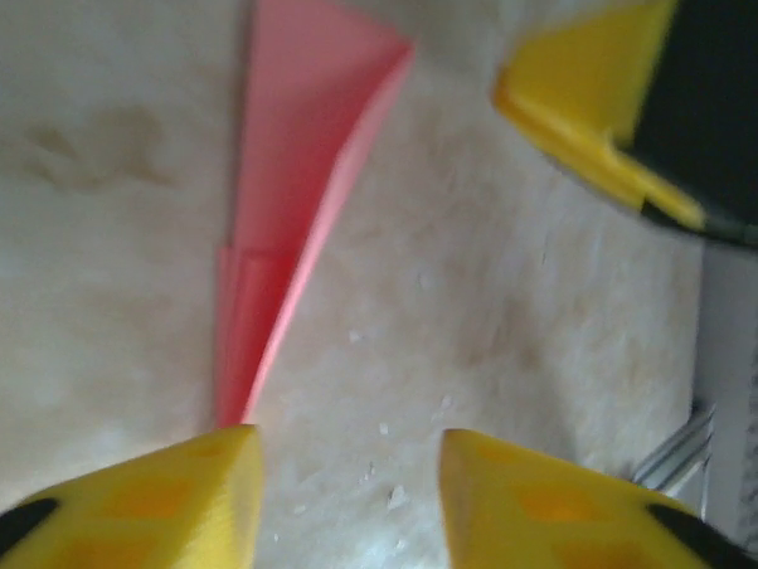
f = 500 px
How far past the fingertips, in the pointing direction, is the paper at (328, 71)? Spell it out. -> one hundred fifty-three millimetres
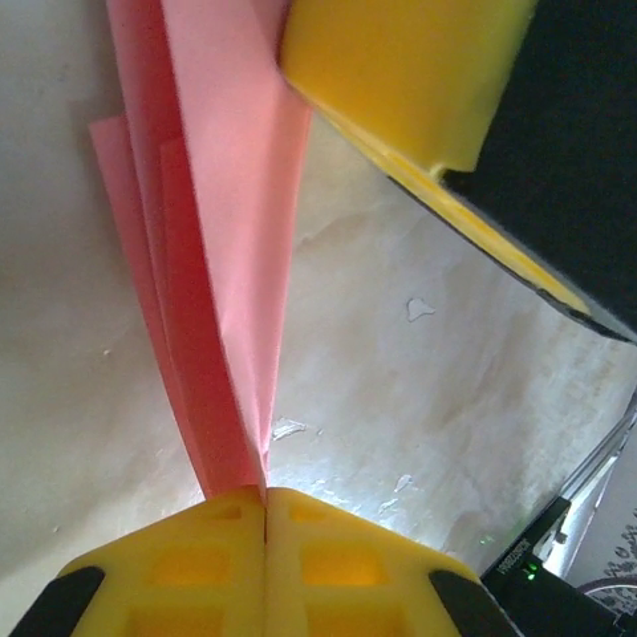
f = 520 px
How far past the fingertips, in the pointing direction, is the pink sheet at (201, 162)? Spell it out. -> nine millimetres
